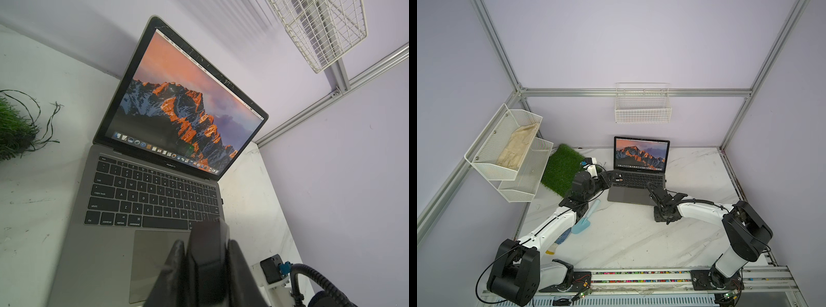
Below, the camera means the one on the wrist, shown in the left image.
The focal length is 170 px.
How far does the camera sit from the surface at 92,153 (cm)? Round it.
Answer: Its depth is about 29 centimeters.
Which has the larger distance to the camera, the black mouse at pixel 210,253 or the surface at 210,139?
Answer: Farther: the surface at 210,139
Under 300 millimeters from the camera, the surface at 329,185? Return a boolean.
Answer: false
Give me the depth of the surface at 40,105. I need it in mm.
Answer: I'd estimate 272 millimeters.
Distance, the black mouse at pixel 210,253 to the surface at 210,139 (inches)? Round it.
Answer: ~12 inches
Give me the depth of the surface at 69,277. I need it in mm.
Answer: Depth: 206 millimeters.
